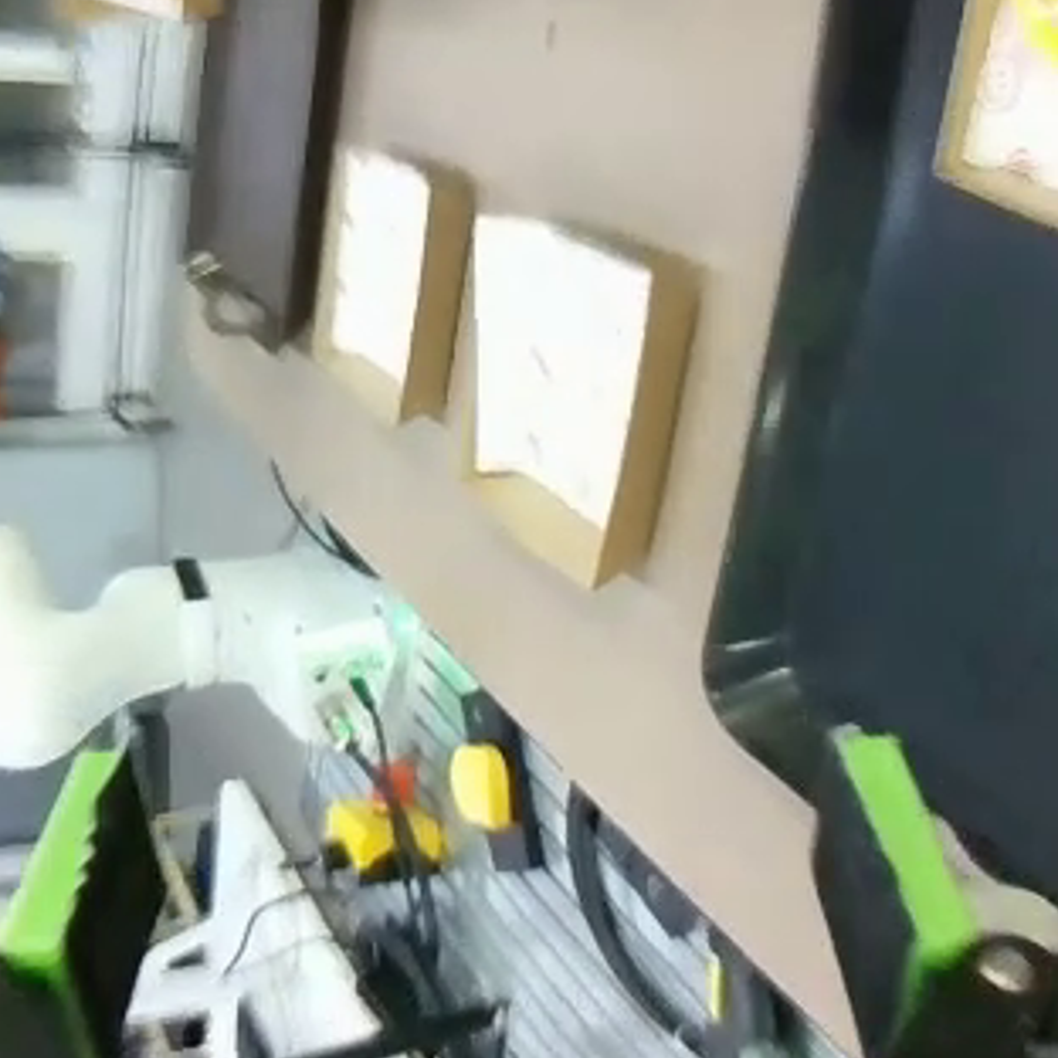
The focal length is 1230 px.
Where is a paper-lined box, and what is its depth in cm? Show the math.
Pixel: (398, 215)
Endpoints: (375, 414), (407, 161)
Apparent span = sqrt((407 - 375)^2 + (414 - 161)^2) = 255 px
True span: about 15.2 cm
Distance = focal length * true span / apparent span = 1230 * 15.2 / 255 = 73.3 cm
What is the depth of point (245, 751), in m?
3.229
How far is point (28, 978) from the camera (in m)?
0.091
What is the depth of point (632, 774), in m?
0.547
